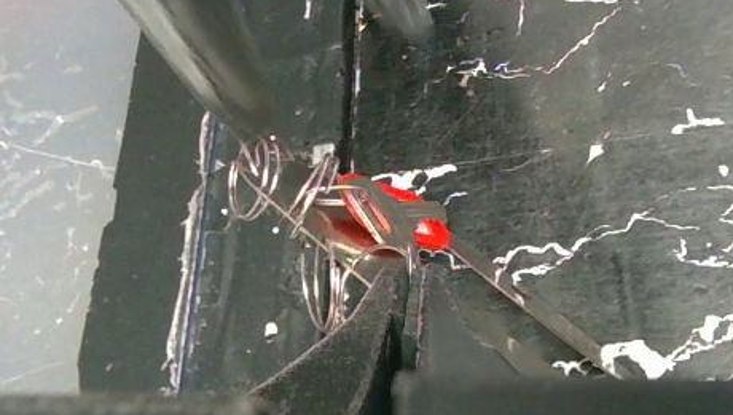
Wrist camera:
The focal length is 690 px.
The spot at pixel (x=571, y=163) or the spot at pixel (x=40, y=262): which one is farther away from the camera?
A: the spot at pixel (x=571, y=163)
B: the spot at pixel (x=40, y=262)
B
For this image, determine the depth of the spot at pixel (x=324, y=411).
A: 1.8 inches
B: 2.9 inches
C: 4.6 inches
B
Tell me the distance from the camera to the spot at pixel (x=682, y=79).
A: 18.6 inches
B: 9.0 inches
B
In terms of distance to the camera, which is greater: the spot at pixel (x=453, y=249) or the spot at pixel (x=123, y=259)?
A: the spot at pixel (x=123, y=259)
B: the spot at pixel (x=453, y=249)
A
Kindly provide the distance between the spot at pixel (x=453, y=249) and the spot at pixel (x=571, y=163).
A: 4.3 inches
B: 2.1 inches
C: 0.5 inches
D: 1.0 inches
B
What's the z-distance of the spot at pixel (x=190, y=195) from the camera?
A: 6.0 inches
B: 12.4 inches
B
